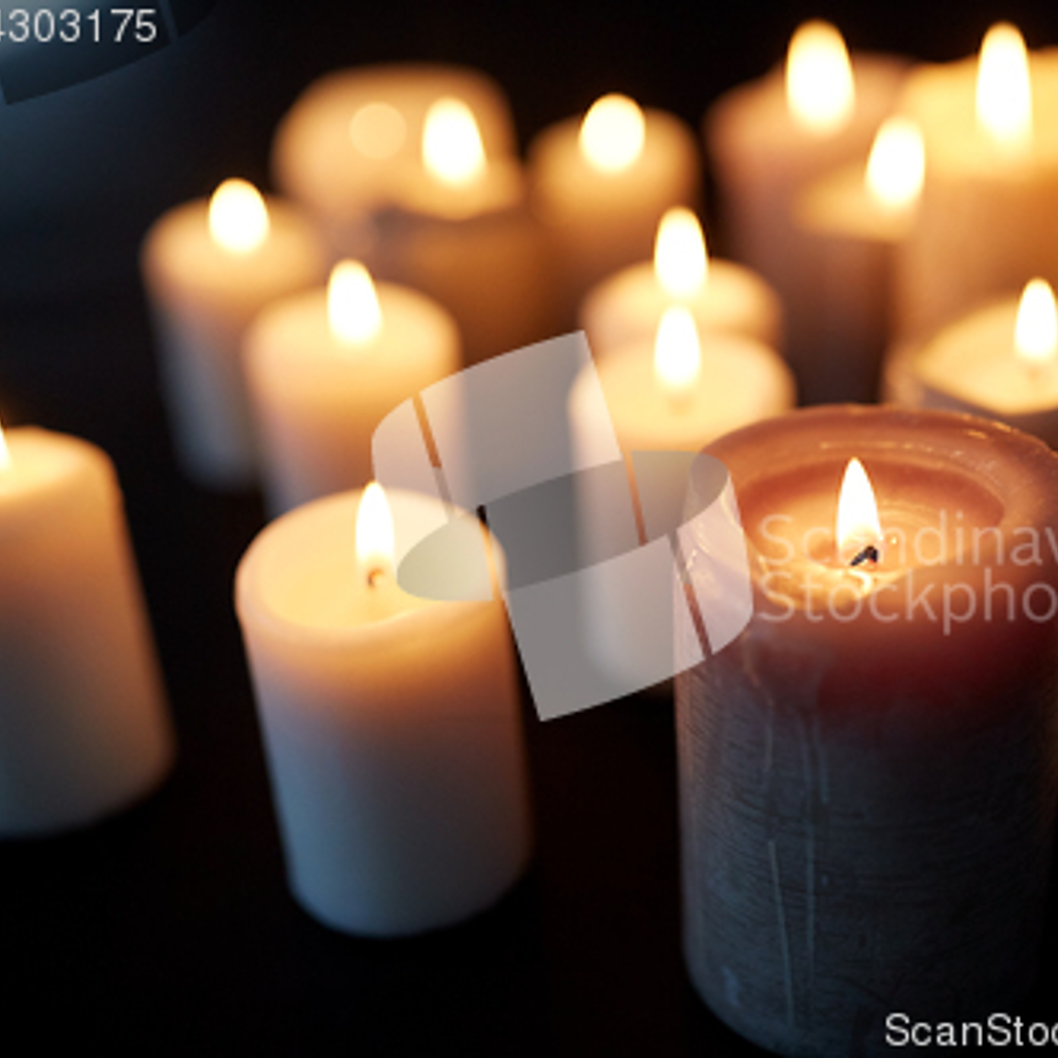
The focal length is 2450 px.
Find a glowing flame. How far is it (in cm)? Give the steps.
Pixel: (1005, 87)
Edge pixels: (999, 23), (1011, 147)
Size in pixels = √((1011 - 999)² + (147 - 23)²) = 125 px
Actual size ≈ 3.1 cm
Depth = focal length × actual size / size in pixels = 2450 × 3.1 / 125 = 60.8 cm
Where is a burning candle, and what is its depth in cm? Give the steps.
Pixel: (875, 725)
Edge pixels: (830, 1050), (919, 414)
Size in pixels = √((919 - 830)² + (1050 - 414)²) = 642 px
Actual size ≈ 11.3 cm
Depth = focal length × actual size / size in pixels = 2450 × 11.3 / 642 = 43.1 cm
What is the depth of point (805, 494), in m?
0.444
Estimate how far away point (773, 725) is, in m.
0.422
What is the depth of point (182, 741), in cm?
53.3
